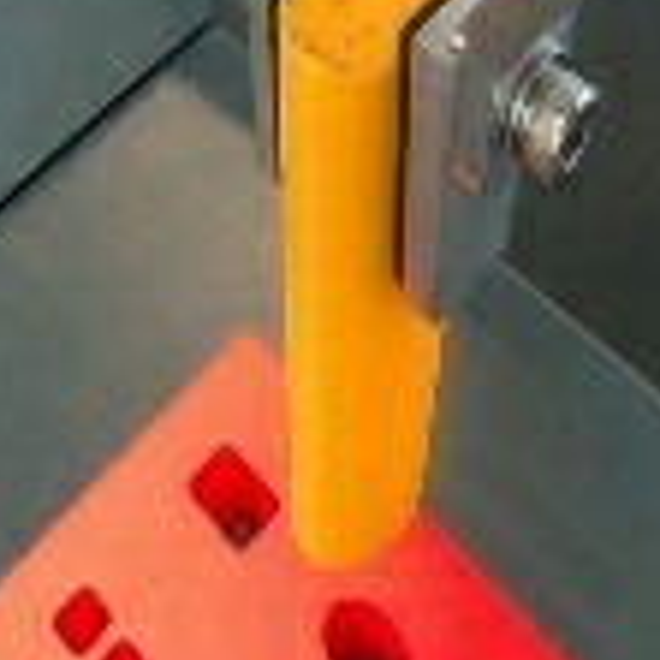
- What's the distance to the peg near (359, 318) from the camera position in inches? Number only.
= 5.9
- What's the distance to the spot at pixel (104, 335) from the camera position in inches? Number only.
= 18.9
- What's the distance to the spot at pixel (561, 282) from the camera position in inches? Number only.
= 18.5
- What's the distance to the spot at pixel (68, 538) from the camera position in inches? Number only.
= 14.6
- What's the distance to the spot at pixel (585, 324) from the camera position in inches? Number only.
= 18.4
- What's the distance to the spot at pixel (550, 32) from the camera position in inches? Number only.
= 4.4
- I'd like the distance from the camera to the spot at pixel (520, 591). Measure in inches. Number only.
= 15.9
